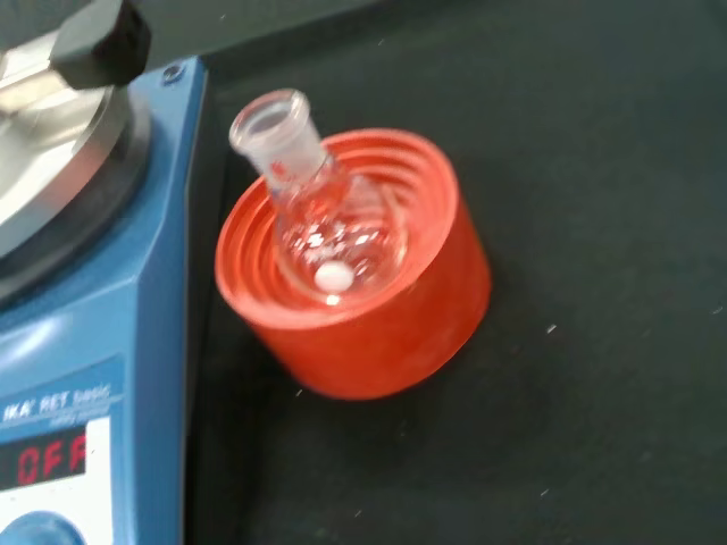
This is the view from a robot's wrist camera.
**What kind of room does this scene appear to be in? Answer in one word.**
Laboratory

**Guess how far the surface at column 170, row 362 is from the lens.**
247 mm.

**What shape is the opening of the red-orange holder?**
The opening of the holder is circular.

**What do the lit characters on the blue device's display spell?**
OFF, in red

**Judging by depth only, is the surface at column 544, row 481 nearer to the viewer than the surface at column 554, row 84? Reply YES or NO.**
YES.

**Looking at this photo, what's the depth of the small white bead at column 332, row 276?**
237 mm.

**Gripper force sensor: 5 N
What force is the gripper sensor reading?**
The gripper force sensor reads 5 N.

**I'd like to know which is nearer the camera: the surface at column 126, row 503 or the surface at column 489, row 328.**
The surface at column 126, row 503.

